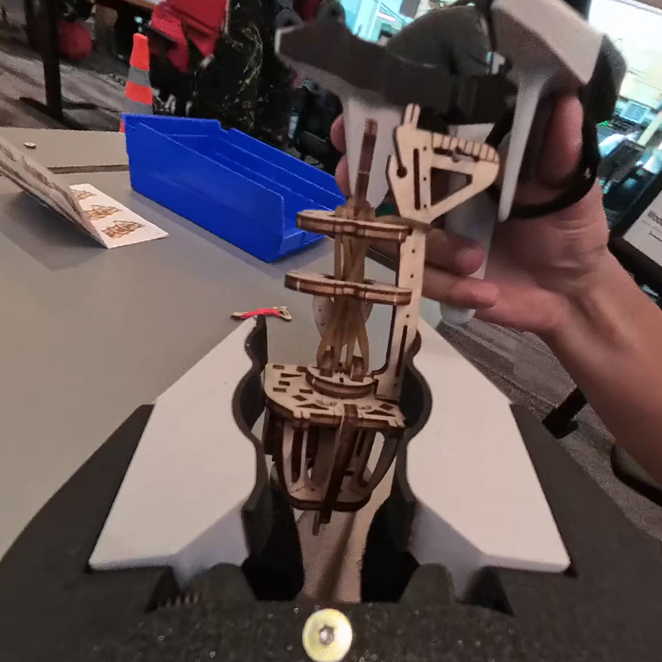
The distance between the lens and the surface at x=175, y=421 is nine centimetres.
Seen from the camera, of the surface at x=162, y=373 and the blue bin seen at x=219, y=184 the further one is the blue bin seen at x=219, y=184.
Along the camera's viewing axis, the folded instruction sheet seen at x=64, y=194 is forty-three centimetres out.
